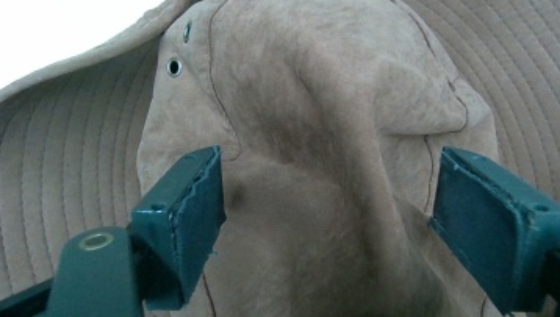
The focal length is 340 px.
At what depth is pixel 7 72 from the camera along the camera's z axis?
241 mm

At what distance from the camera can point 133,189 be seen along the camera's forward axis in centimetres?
19.5

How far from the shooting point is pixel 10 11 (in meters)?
0.246

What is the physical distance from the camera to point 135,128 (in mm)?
194
